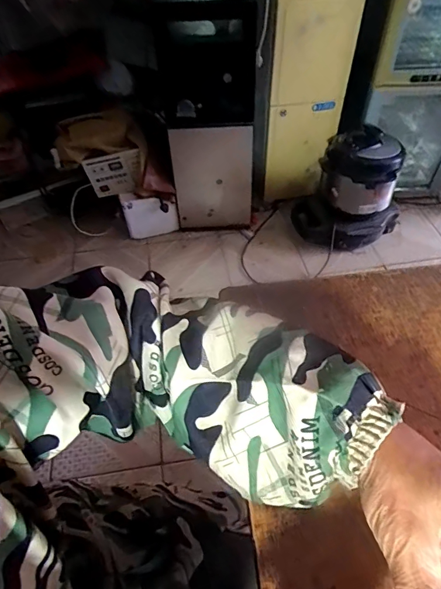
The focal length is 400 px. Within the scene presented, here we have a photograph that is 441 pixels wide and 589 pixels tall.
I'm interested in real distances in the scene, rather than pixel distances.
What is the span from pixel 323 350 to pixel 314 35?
1304 mm

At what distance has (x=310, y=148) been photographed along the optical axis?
1581 mm

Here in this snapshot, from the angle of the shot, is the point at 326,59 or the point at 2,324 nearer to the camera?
the point at 2,324

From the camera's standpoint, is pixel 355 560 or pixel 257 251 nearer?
pixel 355 560

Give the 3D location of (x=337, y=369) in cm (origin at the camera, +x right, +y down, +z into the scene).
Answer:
(8.5, 5.4, 29.1)

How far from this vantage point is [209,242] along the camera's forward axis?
1625 millimetres

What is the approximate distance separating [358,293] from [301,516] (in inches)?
9.44

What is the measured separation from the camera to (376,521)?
0.237m

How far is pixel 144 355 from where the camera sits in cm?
35.4

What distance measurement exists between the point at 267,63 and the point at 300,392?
50.22 inches

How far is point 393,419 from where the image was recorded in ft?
0.867

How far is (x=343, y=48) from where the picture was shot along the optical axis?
52.96 inches

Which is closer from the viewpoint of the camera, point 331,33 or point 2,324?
point 2,324

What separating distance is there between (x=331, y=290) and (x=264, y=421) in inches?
8.35

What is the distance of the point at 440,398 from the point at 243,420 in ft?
0.661

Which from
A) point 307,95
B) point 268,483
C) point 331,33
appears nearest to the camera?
point 268,483

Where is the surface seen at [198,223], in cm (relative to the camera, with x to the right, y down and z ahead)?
(-8.9, -28.7, 163.1)

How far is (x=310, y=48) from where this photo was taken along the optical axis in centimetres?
130.2

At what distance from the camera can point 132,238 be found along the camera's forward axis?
1.641m

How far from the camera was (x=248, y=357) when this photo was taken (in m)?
0.314

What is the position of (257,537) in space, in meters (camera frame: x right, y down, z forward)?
(0.028, 0.189, 0.314)

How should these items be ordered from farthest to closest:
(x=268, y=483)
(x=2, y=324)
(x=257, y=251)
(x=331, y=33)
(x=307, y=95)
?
1. (x=257, y=251)
2. (x=307, y=95)
3. (x=331, y=33)
4. (x=268, y=483)
5. (x=2, y=324)

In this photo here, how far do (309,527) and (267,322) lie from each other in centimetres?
16.2
